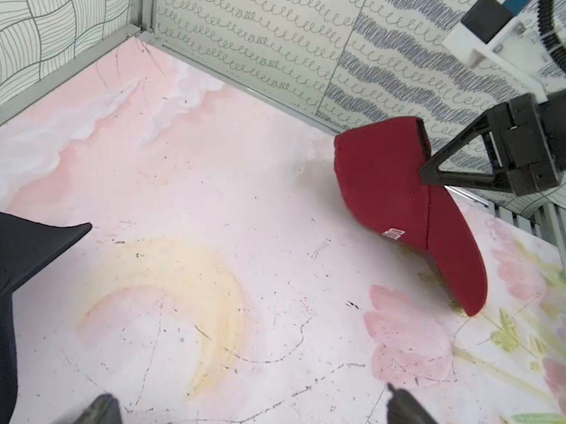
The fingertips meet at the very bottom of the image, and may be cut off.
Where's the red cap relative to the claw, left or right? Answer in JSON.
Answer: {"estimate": "right"}
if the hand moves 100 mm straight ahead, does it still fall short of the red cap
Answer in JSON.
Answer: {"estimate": true}
